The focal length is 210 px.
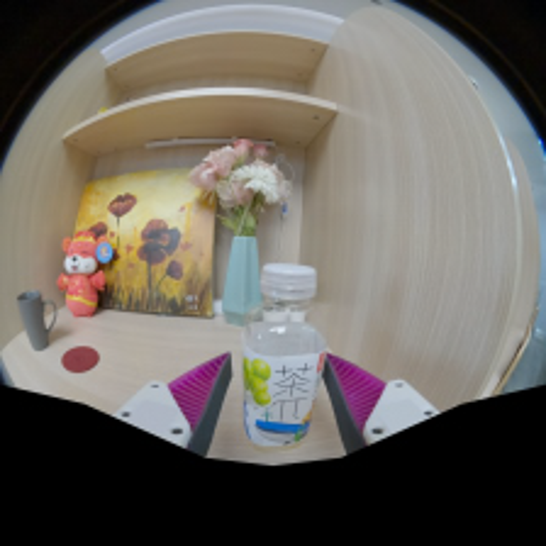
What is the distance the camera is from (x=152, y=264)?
0.48 m

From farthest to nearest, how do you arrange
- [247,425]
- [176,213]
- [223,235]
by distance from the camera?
[223,235] → [176,213] → [247,425]

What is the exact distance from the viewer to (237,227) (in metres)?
0.46

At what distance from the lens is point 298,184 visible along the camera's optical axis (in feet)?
1.97

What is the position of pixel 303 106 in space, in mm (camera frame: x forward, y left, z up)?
(342, -63, 349)

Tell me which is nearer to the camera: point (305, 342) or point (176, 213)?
point (305, 342)

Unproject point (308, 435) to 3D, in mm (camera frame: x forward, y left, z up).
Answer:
(177, -38, -176)

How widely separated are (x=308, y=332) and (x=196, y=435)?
0.10 meters

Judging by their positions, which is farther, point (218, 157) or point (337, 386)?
point (218, 157)

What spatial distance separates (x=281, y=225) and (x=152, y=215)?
366 mm

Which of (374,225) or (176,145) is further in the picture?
(176,145)

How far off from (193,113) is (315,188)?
359 millimetres

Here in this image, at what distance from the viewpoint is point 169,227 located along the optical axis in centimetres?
49.2

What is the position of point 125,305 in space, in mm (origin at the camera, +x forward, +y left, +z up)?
(458, 391, -89)

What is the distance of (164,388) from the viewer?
91 millimetres

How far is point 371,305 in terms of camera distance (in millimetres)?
270

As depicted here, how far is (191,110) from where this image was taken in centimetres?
35.0

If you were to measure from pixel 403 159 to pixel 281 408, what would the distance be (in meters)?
0.29

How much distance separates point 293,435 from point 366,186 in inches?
12.87

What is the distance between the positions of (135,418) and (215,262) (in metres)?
0.54

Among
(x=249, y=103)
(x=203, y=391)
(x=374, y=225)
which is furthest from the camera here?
(x=249, y=103)

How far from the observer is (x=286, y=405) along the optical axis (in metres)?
0.14

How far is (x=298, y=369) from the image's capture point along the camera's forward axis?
0.441 ft
